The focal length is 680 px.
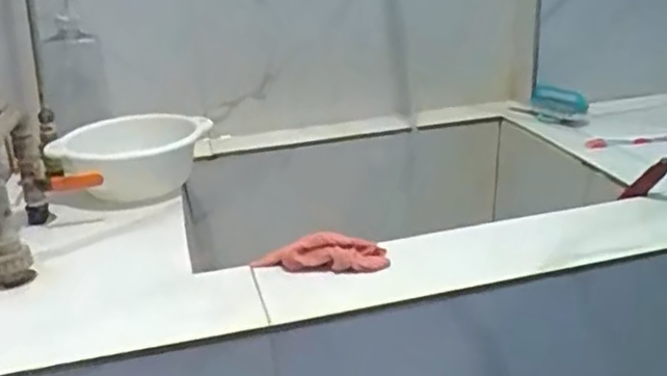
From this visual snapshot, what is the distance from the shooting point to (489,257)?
0.78m

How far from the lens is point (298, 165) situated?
1.18 m

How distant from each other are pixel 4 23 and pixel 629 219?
947mm

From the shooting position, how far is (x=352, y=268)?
2.442 feet

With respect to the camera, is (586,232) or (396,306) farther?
(586,232)

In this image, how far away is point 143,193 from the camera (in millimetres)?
949

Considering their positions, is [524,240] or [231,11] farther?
[231,11]

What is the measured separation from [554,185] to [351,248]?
2.287ft

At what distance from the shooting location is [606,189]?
1.20m

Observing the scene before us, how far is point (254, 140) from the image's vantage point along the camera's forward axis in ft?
3.89

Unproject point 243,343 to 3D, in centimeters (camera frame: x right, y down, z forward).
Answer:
(-9.2, 15.9, 69.4)

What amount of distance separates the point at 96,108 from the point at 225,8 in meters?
0.28

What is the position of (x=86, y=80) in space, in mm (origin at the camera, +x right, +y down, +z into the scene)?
(-394, -172, 1080)

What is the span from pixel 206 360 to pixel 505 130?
78.6 centimetres

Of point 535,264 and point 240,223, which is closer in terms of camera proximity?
point 535,264

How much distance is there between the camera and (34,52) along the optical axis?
100.2 cm

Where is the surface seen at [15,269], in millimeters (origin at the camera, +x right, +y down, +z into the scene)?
(-351, 90, 744)

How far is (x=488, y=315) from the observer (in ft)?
2.37

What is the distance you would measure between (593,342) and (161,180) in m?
0.61

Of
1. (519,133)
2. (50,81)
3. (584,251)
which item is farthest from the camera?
(519,133)

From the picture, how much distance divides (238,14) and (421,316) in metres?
0.68

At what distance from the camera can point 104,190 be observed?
0.93m

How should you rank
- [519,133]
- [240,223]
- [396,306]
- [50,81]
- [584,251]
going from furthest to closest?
[519,133]
[240,223]
[50,81]
[584,251]
[396,306]
